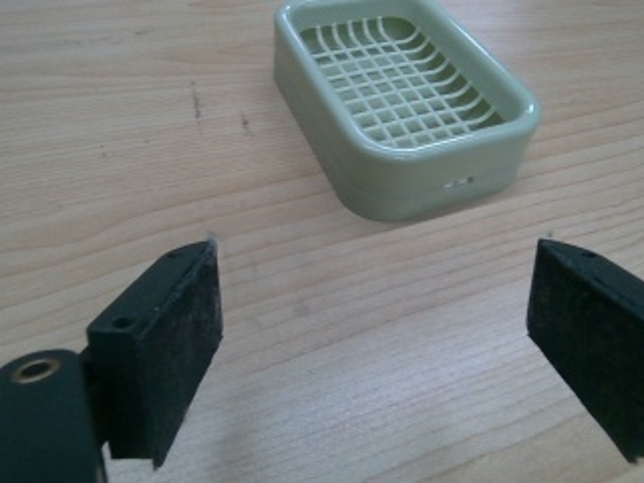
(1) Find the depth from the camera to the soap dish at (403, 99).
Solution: 19.6 centimeters
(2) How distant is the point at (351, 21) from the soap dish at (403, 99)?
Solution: 6.2 centimeters
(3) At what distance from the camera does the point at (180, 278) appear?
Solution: 8.1 centimeters
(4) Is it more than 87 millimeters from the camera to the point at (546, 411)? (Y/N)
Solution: Y
